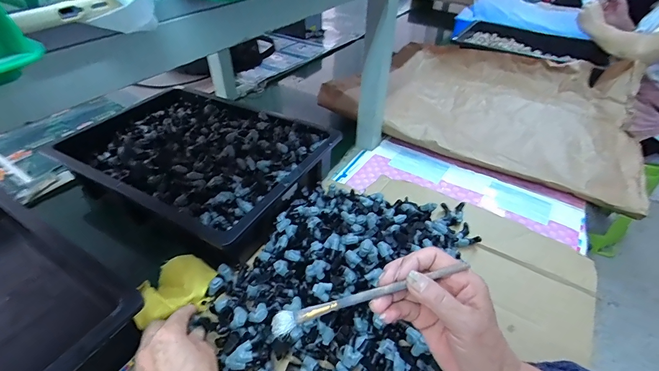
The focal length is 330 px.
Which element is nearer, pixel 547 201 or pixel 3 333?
pixel 3 333

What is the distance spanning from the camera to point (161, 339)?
1.073 ft

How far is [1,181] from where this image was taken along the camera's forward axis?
0.63 m

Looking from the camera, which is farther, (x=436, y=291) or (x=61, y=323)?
(x=61, y=323)

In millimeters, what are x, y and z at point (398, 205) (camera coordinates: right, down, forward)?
(110, 32, 529)

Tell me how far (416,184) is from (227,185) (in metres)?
0.34

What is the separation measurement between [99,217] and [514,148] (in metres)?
0.84

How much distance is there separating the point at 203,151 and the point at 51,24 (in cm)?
37.7

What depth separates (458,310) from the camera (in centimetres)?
26.7

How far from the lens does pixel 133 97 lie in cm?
90.4

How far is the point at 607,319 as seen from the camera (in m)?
1.24

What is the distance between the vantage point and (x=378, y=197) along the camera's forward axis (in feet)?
1.85

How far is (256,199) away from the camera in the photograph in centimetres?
51.4

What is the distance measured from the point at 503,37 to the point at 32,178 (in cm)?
135.7

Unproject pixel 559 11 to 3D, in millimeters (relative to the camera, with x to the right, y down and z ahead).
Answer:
(862, -653, 1245)

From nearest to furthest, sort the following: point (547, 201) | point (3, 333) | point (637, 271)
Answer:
point (3, 333) → point (547, 201) → point (637, 271)

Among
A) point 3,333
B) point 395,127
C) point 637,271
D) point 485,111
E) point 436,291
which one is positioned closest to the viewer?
point 436,291

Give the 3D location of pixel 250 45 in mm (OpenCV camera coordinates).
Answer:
(-250, -440, 1045)

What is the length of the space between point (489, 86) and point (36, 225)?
1.03 meters

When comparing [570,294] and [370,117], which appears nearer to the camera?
[570,294]

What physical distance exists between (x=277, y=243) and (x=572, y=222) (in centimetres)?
50.0

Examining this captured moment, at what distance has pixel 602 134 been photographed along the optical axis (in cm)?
76.2

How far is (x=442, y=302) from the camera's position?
26.9 centimetres
